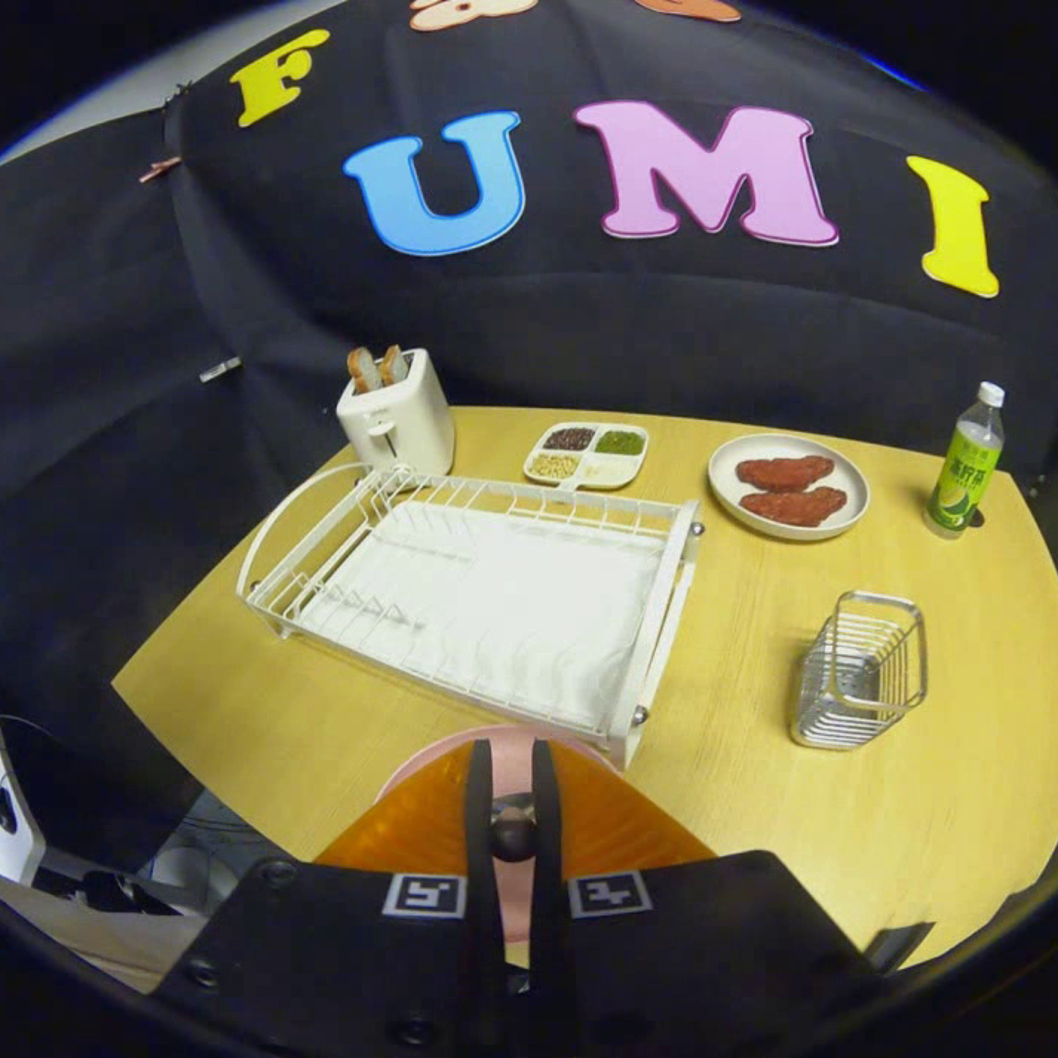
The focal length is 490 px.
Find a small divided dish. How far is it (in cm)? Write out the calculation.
Position in the image: (588, 454)
Edge pixels: (529, 453), (643, 459)
Apparent size = sqrt((643 - 529)**2 + (459 - 453)**2) = 114 px
Real size ~ 16.0 cm
Distance = focal length * real size / apparent size = 490 * 16.0 / 114 = 68.8 cm
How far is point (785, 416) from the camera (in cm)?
69.1
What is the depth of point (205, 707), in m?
0.44
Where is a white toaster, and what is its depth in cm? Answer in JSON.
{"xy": [396, 414], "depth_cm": 57.4}
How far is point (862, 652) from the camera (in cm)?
32.5
